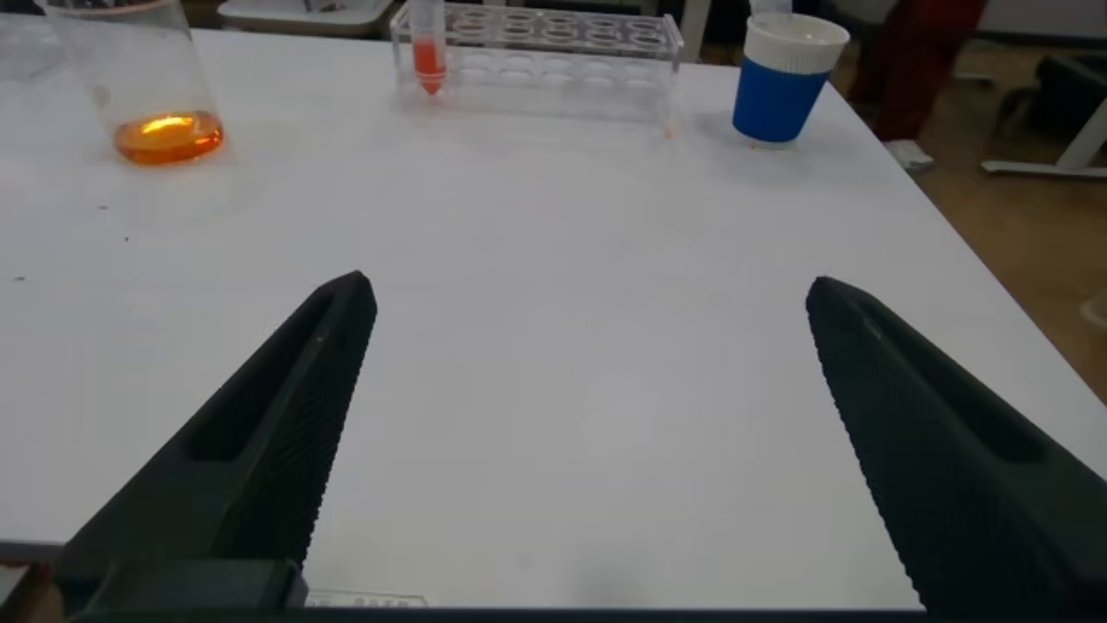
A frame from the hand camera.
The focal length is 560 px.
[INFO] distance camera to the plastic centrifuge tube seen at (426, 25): 462 mm
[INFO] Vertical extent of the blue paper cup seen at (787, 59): 94 mm
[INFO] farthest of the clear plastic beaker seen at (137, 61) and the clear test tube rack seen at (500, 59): the clear test tube rack
